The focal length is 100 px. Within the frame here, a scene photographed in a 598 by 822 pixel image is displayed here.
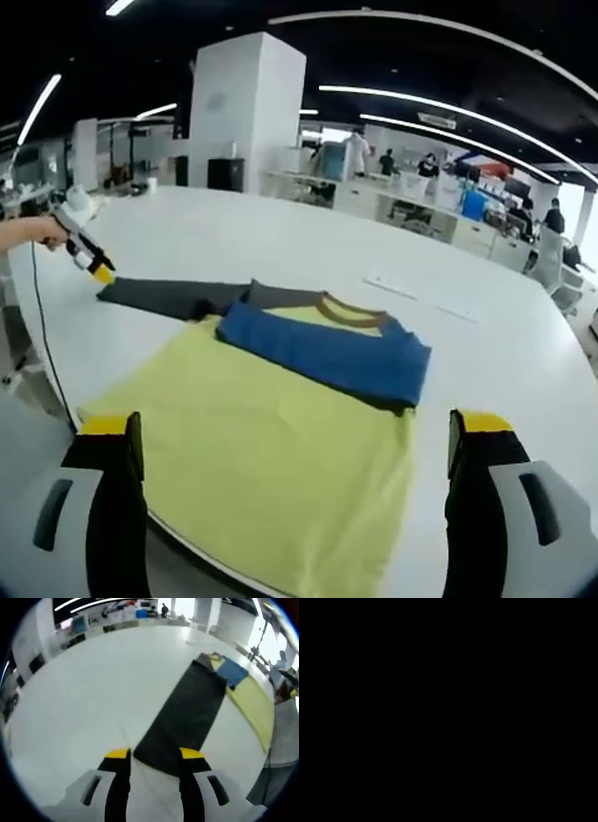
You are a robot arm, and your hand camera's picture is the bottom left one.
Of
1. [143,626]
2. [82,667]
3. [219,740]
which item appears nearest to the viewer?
[219,740]

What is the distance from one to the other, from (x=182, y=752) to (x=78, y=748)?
0.558ft

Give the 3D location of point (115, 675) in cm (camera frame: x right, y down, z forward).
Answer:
(-10.1, -8.4, 24.1)

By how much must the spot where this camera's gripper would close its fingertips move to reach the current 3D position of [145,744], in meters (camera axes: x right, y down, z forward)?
(-0.008, 0.007, 0.020)

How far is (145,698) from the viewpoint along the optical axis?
0.199 meters

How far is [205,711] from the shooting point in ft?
0.600

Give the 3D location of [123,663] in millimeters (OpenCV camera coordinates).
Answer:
(-94, -138, 279)

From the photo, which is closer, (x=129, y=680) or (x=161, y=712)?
(x=161, y=712)

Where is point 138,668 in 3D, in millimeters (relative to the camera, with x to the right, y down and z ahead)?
(-41, -110, 262)

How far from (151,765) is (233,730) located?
18.4 centimetres

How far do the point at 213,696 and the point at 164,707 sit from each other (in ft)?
0.418

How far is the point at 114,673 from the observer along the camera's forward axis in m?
0.246

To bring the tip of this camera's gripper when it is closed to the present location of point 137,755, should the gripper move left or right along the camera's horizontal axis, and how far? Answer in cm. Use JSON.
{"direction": "left", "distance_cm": 2.1}

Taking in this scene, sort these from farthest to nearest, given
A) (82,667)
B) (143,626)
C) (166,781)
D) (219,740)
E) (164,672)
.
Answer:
(143,626)
(82,667)
(164,672)
(219,740)
(166,781)

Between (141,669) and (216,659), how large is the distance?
0.347m

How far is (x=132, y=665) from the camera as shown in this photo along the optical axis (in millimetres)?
271

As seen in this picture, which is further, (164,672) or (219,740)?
(164,672)

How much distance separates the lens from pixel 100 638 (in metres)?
0.519

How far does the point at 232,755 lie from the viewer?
0.423ft

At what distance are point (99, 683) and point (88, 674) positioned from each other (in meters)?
0.077

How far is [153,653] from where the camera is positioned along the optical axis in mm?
321

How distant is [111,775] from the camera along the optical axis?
0.059 m

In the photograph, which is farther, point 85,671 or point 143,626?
point 143,626

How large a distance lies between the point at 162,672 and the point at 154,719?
0.143 m

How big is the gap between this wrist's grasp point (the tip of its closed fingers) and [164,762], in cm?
3.6

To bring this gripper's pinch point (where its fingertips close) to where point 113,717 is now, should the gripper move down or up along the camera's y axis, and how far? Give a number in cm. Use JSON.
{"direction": "up", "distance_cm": 3.2}

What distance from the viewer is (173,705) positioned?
0.190 meters
